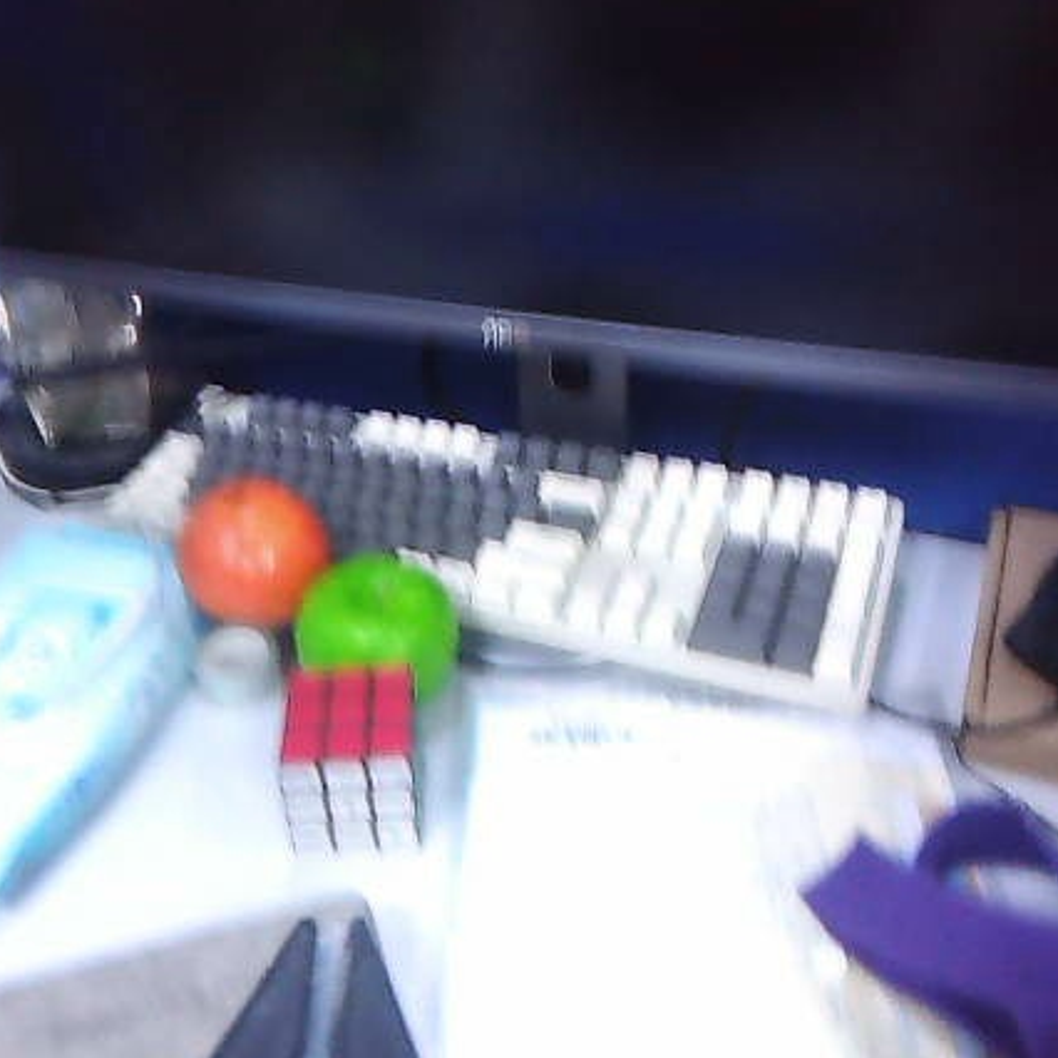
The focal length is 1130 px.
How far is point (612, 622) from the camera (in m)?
0.55
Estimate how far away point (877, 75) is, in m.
0.40
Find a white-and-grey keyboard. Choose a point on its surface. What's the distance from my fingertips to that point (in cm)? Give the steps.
Where the fingertips would meet: at (330, 940), depth ~ 9.6 cm
White-and-grey keyboard: at (701, 572), depth ~ 57.0 cm
Ahead = object depth - fingertip depth = 57.0 - 9.6 = 47.4 cm
Right of the fingertips ~ 14.3 cm
Down from the fingertips ~ -0.1 cm
Straight-line distance = sqrt(ahead**2 + right**2 + down**2) = sqrt(47.4**2 + 14.3**2 + (-0.1)**2) = 49.5 cm
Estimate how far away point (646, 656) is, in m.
0.55
